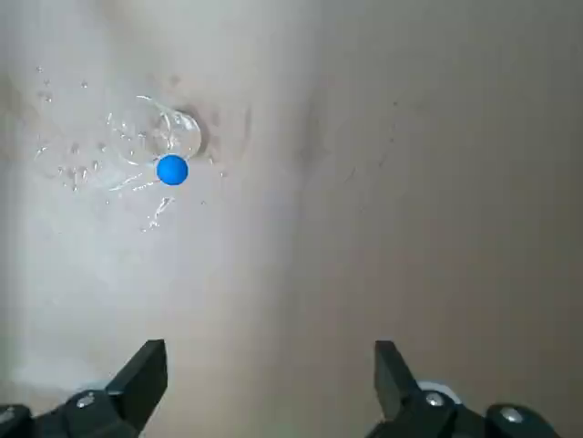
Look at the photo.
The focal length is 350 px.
(1) How wide does the hand have to open to take the blue bulb at (173, 168)?
(A) 1.3 inches (B) 0.8 inches
Solution: (A) 1.3 inches
(2) Compute the depth of the blue bulb at (173, 168) in camera coordinates.
(A) 7.4 inches (B) 15.6 inches
Solution: (B) 15.6 inches
